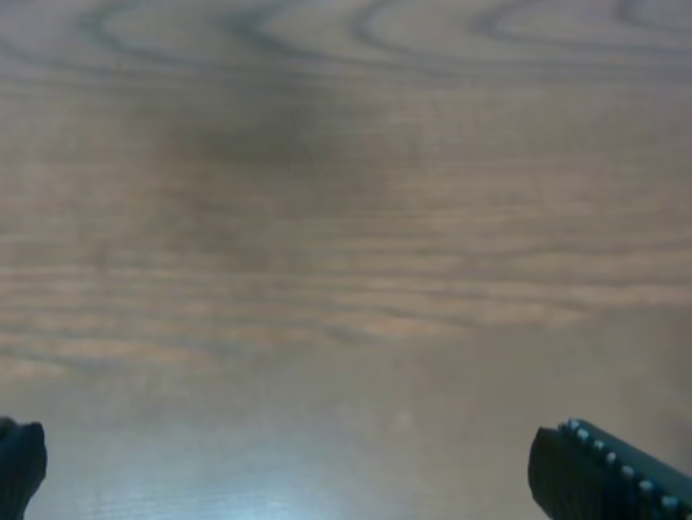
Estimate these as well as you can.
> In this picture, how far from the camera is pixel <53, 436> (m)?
0.312
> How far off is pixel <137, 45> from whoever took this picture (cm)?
38.1
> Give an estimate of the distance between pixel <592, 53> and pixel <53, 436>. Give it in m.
0.505
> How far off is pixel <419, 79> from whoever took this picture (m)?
0.427
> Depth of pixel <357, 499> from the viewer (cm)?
34.6
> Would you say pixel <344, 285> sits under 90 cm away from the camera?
yes
